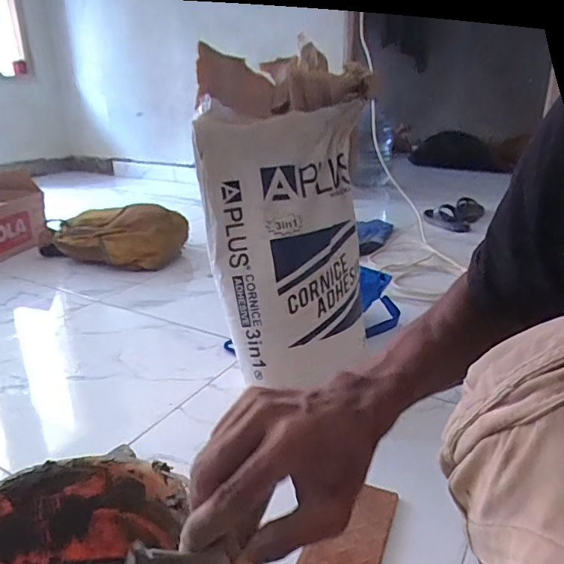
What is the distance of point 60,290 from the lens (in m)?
1.437

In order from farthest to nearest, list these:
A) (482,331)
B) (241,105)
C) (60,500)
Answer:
(241,105) → (60,500) → (482,331)

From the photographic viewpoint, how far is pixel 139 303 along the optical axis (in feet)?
4.359

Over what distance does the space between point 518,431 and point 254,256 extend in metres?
0.655

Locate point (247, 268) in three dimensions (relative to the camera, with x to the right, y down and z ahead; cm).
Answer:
(-5.6, -2.1, 82.2)

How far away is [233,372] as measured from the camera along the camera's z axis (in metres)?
0.984

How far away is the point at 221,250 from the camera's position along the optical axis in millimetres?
826

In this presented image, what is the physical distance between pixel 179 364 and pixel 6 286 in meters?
0.713

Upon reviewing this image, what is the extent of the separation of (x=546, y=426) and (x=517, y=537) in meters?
0.041

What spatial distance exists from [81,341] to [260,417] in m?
0.907

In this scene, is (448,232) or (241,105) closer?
(241,105)

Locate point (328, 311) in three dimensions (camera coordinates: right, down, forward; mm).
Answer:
(78, 49, 839)

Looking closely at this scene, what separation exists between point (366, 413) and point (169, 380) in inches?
27.59

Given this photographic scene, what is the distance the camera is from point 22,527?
50.6 centimetres

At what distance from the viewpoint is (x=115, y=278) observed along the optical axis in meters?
1.497

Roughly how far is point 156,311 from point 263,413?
3.327 ft

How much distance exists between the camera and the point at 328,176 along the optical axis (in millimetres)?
823

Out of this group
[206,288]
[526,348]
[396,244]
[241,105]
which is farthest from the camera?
[396,244]

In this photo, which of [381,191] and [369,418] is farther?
[381,191]

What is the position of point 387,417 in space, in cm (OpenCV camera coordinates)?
(7.4, 9.5, 35.2)

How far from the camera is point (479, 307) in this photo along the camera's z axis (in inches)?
16.65

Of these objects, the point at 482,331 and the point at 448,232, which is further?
the point at 448,232

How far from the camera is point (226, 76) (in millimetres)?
775
